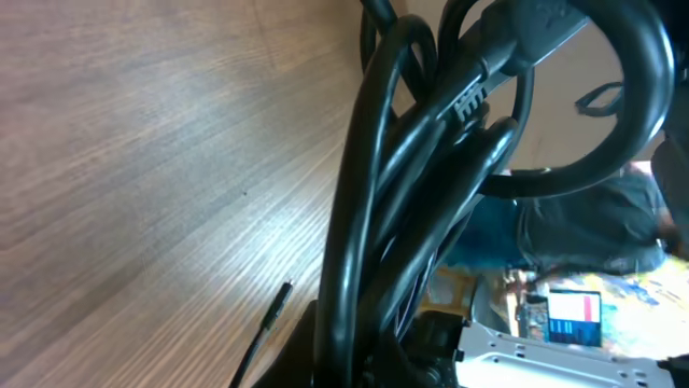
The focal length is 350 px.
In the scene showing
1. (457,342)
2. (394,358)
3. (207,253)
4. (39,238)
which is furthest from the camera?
(457,342)

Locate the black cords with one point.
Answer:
(355, 216)

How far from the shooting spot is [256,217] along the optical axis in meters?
0.36

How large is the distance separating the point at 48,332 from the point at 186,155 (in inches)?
6.03

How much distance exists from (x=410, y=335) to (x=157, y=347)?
11.57 inches

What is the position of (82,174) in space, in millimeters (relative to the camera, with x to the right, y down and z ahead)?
(-177, -14, 232)

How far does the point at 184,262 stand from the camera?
29.5 cm

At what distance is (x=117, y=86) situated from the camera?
0.25m

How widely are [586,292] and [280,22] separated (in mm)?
2408

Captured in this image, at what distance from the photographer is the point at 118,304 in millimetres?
251

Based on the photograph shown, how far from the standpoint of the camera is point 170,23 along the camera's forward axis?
0.937 feet

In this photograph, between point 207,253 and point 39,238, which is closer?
point 39,238

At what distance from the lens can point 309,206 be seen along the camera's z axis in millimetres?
441

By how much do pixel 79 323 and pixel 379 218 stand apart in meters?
0.25

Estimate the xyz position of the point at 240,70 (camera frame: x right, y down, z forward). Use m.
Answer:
(-0.105, -0.124, 0.348)

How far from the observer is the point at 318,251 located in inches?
17.93

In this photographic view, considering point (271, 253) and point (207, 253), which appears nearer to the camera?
point (207, 253)

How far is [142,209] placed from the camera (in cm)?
26.6
